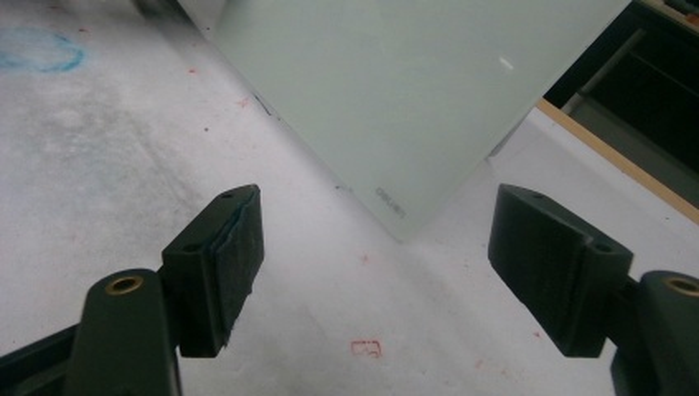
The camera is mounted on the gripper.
Measured from the camera, the farther of the spot at pixel (253, 296) and the spot at pixel (271, 185) is the spot at pixel (271, 185).
In camera coordinates, the spot at pixel (94, 43) has a depth of 228 mm.
The actual distance between the spot at pixel (253, 296) and the spot at pixel (33, 287) is close to 78 mm.
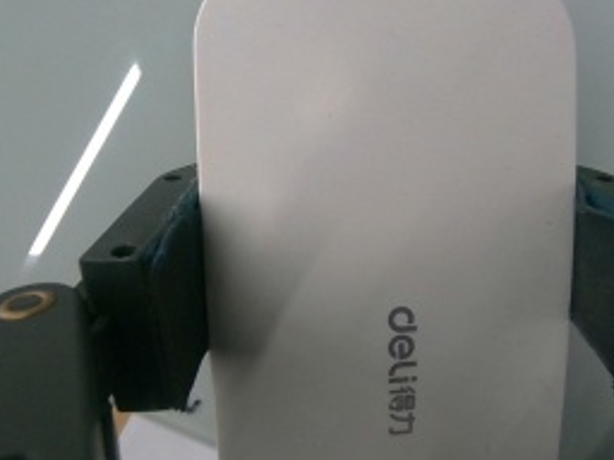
In camera coordinates, the spot at pixel (363, 408) has a depth of 96 mm.
The actual distance between the spot at pixel (205, 228) and the spot at pixel (413, 82) is close to 44 mm.
